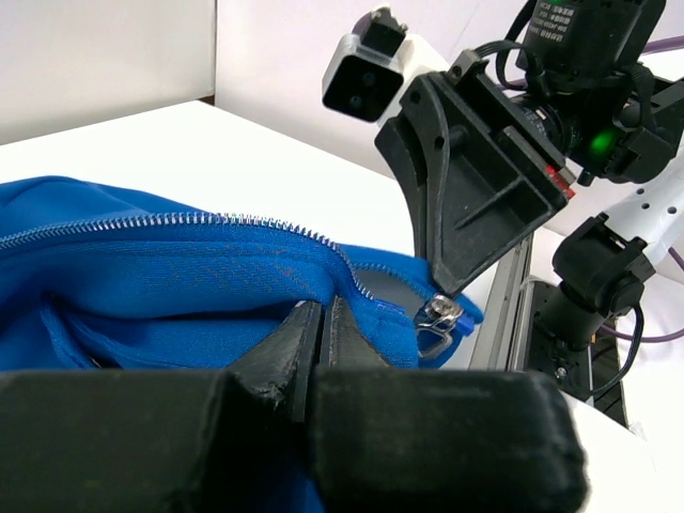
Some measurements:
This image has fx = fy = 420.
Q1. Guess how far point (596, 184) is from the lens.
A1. approximately 69.1 cm

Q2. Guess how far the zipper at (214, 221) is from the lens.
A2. approximately 13.3 cm

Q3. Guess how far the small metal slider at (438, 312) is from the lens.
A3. approximately 17.3 cm

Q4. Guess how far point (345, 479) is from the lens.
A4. approximately 2.9 cm

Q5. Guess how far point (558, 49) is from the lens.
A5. approximately 24.8 cm

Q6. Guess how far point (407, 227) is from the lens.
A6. approximately 67.3 cm

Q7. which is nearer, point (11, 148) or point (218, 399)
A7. point (218, 399)

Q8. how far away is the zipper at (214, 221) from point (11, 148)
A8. approximately 65.2 cm

